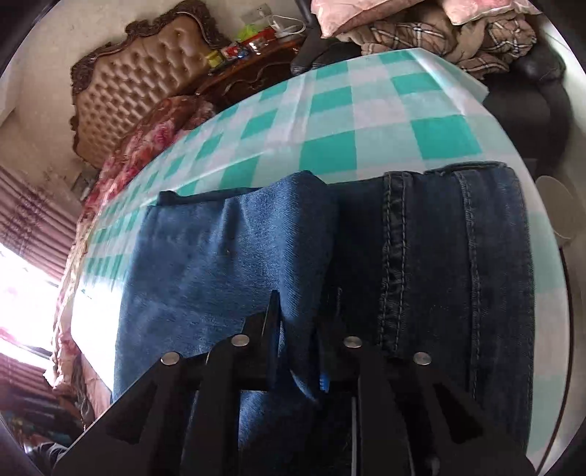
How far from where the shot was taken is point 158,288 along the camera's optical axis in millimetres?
182

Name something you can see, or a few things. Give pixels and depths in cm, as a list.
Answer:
- pants (226, 256): 16.1 cm
- floral red bedcover (147, 135): 92.5 cm
- tabletop (329, 121): 22.5 cm
- dark wooden side cabinet (256, 70): 78.3 cm
- tufted tan headboard (147, 80): 101.7 cm

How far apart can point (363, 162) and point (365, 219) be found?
0.267ft

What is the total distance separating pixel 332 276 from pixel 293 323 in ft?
0.117

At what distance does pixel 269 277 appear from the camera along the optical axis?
0.138 metres

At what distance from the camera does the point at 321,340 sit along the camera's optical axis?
0.076 meters

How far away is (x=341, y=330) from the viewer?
0.081m

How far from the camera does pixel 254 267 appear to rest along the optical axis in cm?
14.6

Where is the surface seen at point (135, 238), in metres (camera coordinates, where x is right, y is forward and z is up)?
(-0.310, 0.361, 0.008)

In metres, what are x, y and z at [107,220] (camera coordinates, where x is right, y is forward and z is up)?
(-0.697, 0.621, 0.079)

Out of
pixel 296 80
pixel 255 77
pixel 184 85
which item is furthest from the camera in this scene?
pixel 184 85

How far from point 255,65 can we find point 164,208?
0.916 meters

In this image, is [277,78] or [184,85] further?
[184,85]

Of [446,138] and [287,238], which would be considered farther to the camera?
[446,138]

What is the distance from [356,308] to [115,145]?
230.4cm

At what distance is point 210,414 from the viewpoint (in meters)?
0.042

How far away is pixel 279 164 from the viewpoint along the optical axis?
227mm

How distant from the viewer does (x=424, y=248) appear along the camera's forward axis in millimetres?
99
